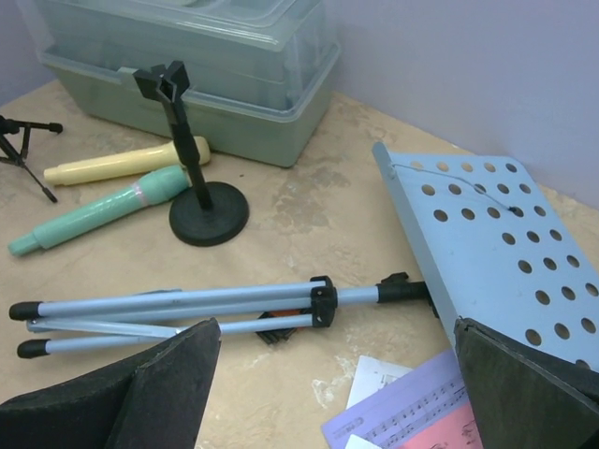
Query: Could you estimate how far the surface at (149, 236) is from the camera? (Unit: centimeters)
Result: 58.2
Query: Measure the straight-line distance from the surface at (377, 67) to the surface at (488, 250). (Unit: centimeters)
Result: 37.2
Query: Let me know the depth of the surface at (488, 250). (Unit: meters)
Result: 0.481
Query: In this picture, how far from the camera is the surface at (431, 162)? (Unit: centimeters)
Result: 56.6
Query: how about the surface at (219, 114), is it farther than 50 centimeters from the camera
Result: yes
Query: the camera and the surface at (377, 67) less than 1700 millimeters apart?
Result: yes
